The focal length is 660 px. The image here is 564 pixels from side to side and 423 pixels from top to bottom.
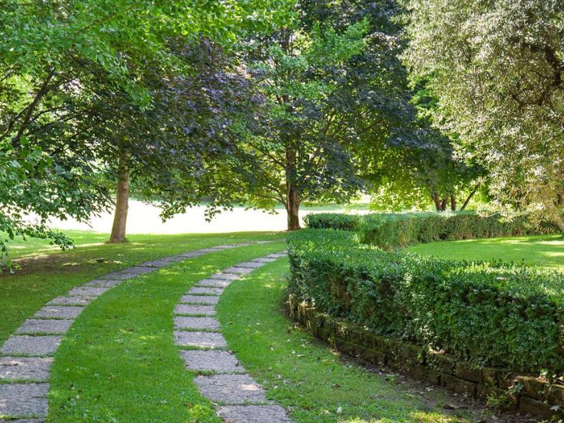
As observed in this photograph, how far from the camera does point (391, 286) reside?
23.3 ft

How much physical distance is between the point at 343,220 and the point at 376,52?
25.5 ft

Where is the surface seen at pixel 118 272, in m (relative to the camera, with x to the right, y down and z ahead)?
(-3.25, 1.21, 13.12)

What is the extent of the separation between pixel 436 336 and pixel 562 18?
586 centimetres

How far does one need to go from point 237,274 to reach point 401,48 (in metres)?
10.7

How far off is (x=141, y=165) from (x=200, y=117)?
1.42 m

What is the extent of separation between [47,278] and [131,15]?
627 cm

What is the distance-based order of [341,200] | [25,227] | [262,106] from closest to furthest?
1. [25,227]
2. [262,106]
3. [341,200]

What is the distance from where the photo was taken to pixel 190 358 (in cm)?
702

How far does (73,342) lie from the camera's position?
291 inches

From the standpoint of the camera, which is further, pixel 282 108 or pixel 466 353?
pixel 282 108

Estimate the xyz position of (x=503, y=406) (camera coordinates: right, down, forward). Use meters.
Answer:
(1.82, 1.60, 5.62)

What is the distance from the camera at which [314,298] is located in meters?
8.78

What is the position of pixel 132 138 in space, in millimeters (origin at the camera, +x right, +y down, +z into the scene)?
(-2572, -1254, 11317)

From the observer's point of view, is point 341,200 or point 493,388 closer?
point 493,388

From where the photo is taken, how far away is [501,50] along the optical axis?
33.8ft

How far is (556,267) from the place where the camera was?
44.5 ft

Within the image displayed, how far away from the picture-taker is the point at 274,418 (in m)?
5.28

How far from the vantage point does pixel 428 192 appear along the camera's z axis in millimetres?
26080

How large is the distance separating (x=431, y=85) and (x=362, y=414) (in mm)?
8338

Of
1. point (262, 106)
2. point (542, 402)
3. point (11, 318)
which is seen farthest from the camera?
point (262, 106)

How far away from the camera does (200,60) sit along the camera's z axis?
39.3 feet

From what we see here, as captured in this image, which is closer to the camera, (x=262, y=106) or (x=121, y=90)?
(x=121, y=90)
